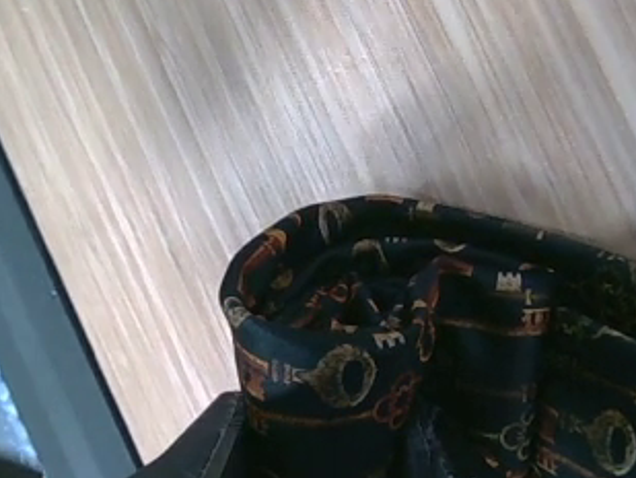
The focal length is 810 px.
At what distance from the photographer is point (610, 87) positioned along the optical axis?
0.123 meters

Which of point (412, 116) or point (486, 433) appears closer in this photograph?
point (486, 433)

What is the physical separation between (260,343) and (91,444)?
0.248 meters

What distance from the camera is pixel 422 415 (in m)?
0.129

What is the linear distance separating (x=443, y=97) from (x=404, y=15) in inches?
0.65

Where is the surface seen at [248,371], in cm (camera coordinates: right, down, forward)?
(-1.1, 2.0, 12.1)

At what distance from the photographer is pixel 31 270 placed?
1.085 feet

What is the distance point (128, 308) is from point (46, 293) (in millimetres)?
68

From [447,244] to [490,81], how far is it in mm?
28

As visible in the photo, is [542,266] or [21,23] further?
[21,23]

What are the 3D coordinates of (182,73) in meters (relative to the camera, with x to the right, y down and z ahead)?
(-0.034, -0.042, 0.211)

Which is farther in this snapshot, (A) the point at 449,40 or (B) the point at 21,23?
(B) the point at 21,23

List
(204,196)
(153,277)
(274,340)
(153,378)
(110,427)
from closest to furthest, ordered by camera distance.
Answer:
1. (274,340)
2. (204,196)
3. (153,277)
4. (153,378)
5. (110,427)

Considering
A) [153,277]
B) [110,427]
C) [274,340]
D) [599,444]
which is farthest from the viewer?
[110,427]

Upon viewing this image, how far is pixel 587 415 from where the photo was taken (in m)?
0.136

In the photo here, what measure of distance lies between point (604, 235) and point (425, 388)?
3.8 cm

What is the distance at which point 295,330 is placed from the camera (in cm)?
11.5

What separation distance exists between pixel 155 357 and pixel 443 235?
0.152 meters

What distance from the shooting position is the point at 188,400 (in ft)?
0.850

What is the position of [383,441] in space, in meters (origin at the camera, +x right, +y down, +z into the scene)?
(0.010, 0.031, 0.121)

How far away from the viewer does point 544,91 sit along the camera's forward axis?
0.132 meters

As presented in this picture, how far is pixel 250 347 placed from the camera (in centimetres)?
11.8

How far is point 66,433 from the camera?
1.171 ft
